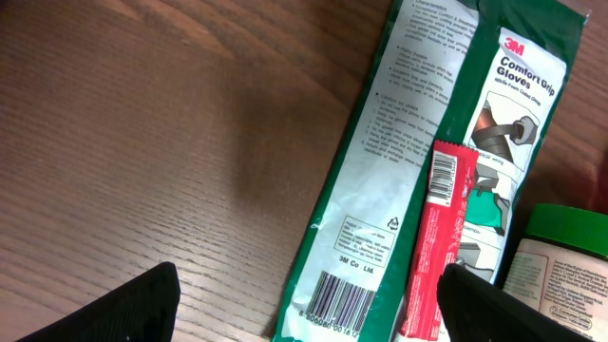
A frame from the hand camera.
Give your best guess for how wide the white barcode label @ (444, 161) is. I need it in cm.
1.5 cm
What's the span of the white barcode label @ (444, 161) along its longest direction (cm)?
3.1 cm
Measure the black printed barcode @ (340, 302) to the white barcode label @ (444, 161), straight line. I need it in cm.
11.0 cm
